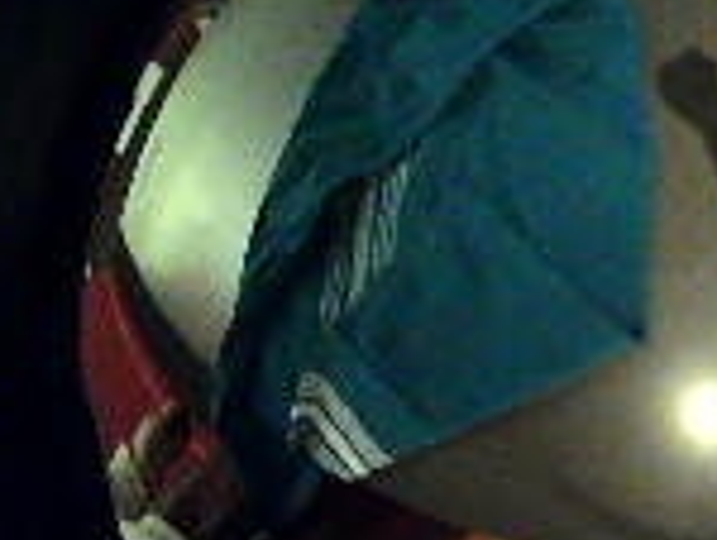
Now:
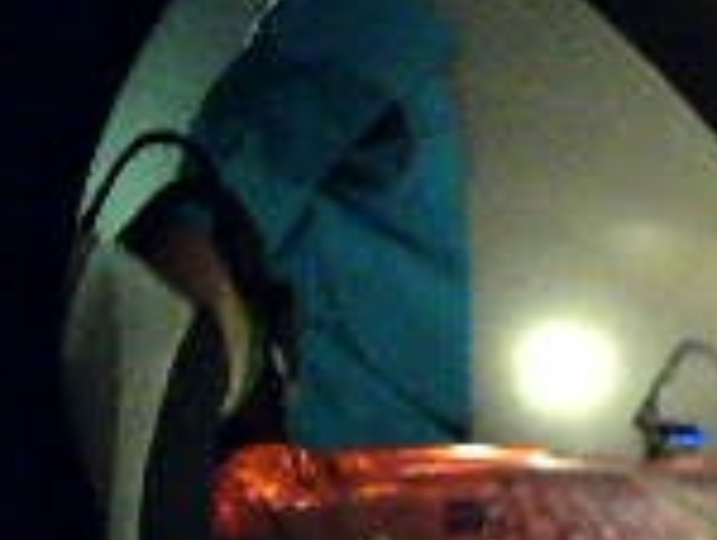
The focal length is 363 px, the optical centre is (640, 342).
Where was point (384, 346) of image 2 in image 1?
[540, 232]
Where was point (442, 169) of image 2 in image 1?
[615, 53]
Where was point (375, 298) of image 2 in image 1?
[535, 174]
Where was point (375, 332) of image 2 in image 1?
[531, 214]
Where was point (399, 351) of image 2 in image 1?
[557, 240]
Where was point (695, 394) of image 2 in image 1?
out of view
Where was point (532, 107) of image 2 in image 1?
[695, 20]
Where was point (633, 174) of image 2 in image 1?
out of view
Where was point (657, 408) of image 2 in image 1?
out of view
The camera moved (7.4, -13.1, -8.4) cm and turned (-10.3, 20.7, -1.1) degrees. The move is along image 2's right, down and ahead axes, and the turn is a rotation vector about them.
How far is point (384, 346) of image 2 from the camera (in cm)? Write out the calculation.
Match in image 1: (540, 232)
Lens distortion: too large to triangulate
Estimated depth ≈ 28.5 cm
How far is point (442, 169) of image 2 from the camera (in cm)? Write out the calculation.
Match in image 1: (615, 53)
Lens distortion: too large to triangulate
Estimated depth ≈ 26.2 cm
